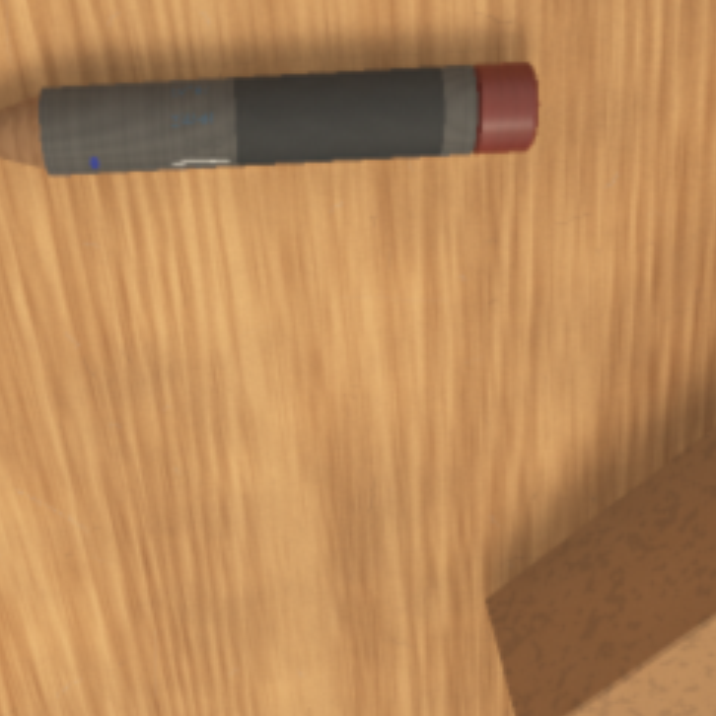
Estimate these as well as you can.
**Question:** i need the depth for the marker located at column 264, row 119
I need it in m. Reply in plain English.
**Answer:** The depth of the marker located at column 264, row 119 is 0.260 meters.

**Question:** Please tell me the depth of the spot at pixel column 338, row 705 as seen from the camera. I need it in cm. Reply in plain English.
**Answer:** The estimated depth of the spot at pixel column 338, row 705 from the camera is 35.8 centimeters.

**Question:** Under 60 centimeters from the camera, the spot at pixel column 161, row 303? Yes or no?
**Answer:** Yes.

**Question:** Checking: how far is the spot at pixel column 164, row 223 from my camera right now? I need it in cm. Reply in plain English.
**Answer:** In camera coordinates, the spot at pixel column 164, row 223 has a depth of 28.6 centimeters.

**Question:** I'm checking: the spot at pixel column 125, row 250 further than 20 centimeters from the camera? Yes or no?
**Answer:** Yes.

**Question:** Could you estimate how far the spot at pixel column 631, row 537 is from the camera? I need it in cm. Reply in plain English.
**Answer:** The range from the camera to the spot at pixel column 631, row 537 is 31.7 centimeters.

